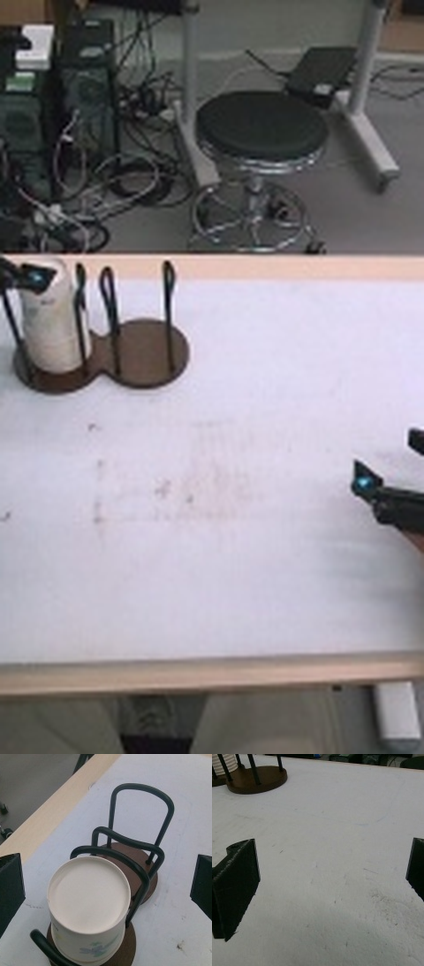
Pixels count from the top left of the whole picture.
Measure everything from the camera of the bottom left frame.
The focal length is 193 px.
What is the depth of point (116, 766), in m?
0.46
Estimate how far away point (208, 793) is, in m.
0.41
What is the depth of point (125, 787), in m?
0.21
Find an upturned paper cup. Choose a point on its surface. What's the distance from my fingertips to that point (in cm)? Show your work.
Where the fingertips would meet: pixel (106, 872), depth ~ 11.4 cm
Upturned paper cup: pixel (88, 904), depth ~ 11.8 cm
Ahead = object depth - fingertip depth = 11.8 - 11.4 = 0.4 cm
Right of the fingertips ~ -1.0 cm
Down from the fingertips ~ 2.0 cm
Straight-line distance = sqrt(ahead**2 + right**2 + down**2) = sqrt(0.4**2 + (-1.0)**2 + 2.0**2) = 2.3 cm
